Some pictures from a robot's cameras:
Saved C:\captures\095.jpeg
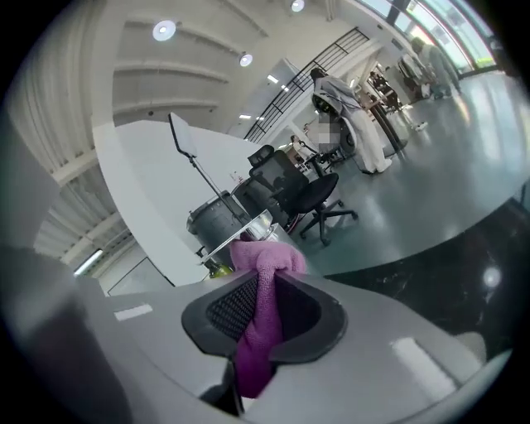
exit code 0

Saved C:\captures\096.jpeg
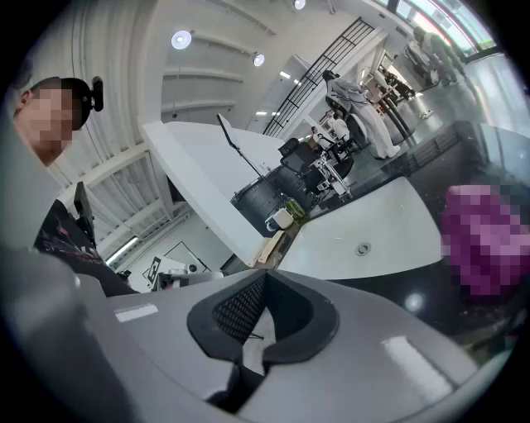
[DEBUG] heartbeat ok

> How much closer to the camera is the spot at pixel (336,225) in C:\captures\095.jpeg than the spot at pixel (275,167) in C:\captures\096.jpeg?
136.2 cm
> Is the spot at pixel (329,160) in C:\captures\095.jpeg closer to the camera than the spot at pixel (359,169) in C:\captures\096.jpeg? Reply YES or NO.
NO
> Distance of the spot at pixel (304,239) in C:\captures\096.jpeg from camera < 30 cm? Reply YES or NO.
NO
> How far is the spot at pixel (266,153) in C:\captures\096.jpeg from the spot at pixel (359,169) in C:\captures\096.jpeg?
196.7 cm
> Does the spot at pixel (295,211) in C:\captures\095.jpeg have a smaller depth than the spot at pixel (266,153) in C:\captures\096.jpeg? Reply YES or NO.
YES
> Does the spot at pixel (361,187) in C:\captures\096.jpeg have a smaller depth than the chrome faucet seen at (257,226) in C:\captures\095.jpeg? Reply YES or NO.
NO
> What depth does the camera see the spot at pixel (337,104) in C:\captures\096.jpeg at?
126.0 cm
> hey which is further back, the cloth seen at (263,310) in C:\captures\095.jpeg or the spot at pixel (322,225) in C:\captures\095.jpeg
The spot at pixel (322,225) in C:\captures\095.jpeg
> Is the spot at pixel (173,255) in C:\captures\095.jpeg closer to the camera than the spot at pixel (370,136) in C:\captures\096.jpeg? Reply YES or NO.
YES
